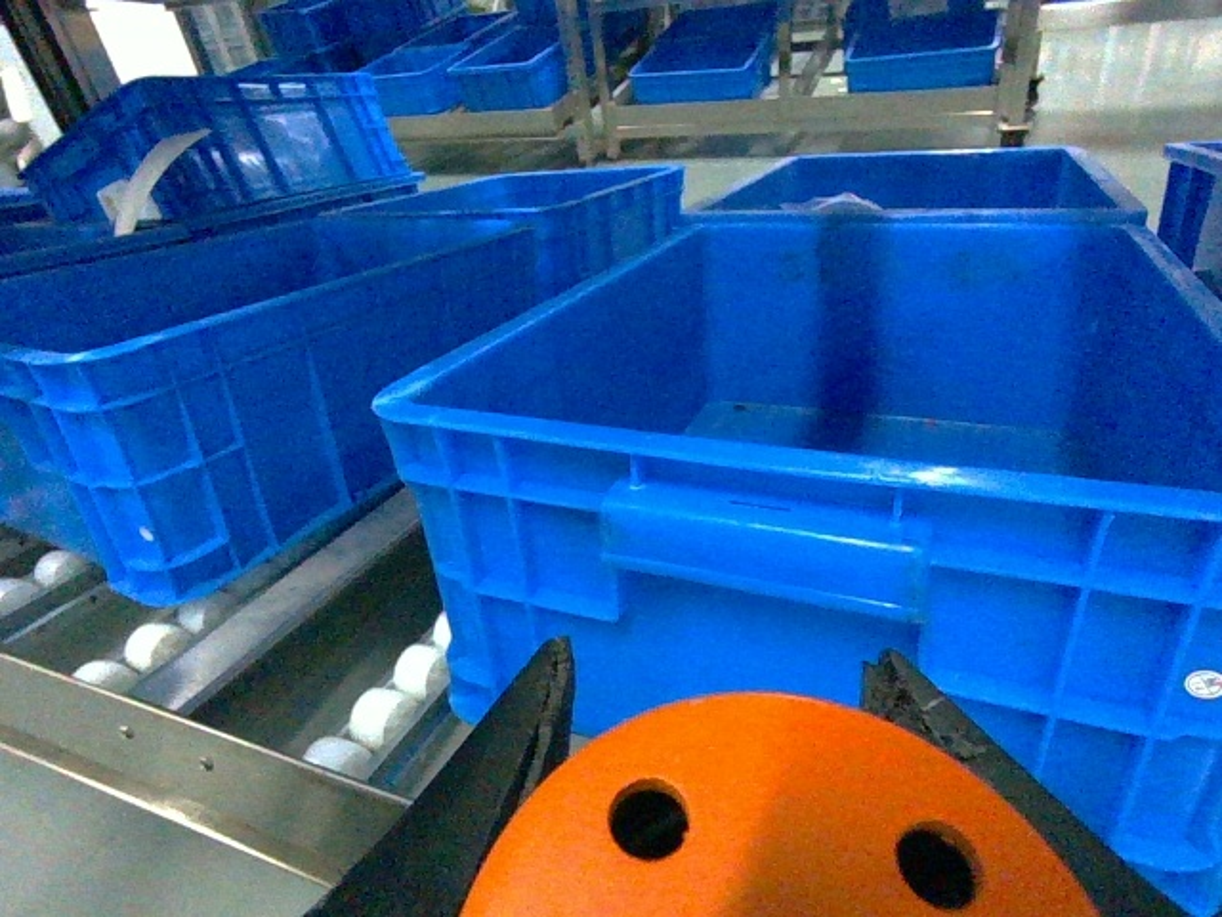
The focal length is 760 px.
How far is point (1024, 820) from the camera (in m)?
0.068
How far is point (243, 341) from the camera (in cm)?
48.1
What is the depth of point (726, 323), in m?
0.675
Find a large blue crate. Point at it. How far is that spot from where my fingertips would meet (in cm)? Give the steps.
Where the fingertips would meet: pixel (690, 645), depth: about 10.1 cm
Large blue crate: pixel (888, 182), depth: about 98.8 cm
Forward = object depth - fingertip depth = 98.8 - 10.1 = 88.7 cm
Right of the fingertips: about 33.8 cm
Down from the fingertips: about -40.4 cm
Total distance = sqrt(forward^2 + right^2 + down^2) = sqrt(88.7^2 + 33.8^2 + (-40.4)^2) = 103.2 cm
